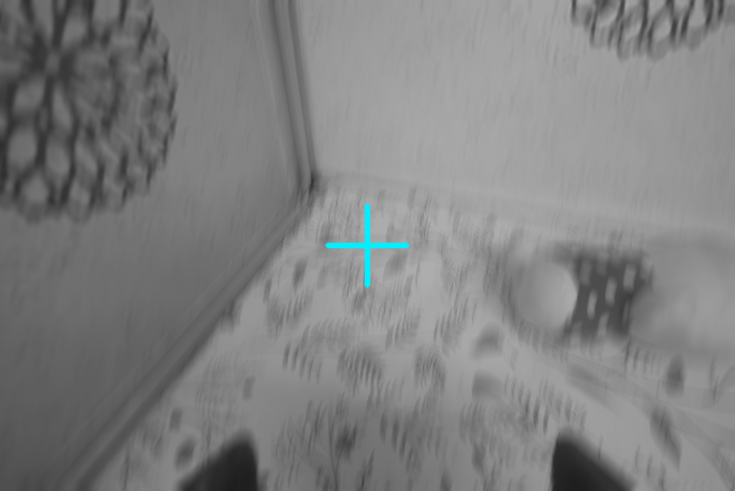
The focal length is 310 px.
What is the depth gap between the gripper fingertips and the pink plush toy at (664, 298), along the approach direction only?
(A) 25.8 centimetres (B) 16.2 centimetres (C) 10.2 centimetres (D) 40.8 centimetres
(C)
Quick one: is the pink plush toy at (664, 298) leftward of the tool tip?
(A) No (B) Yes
(A)
